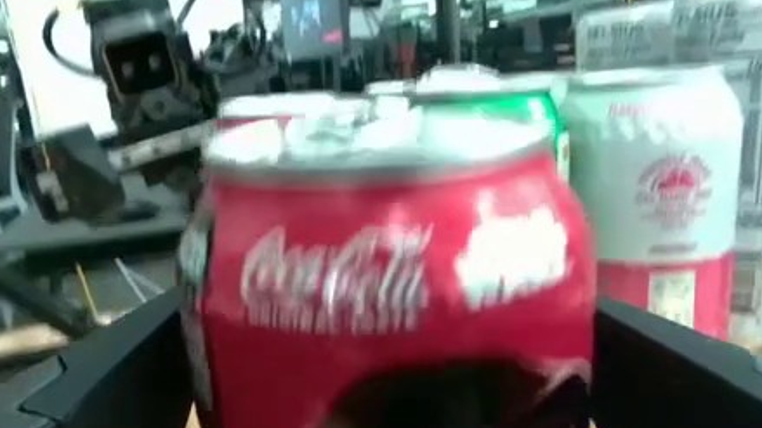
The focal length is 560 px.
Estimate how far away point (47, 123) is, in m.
2.985
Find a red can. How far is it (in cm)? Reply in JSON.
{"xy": [389, 262], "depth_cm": 6.9}
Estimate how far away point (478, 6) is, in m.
3.550
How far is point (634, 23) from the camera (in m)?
0.276
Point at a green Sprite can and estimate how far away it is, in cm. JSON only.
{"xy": [466, 87], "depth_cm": 18.9}
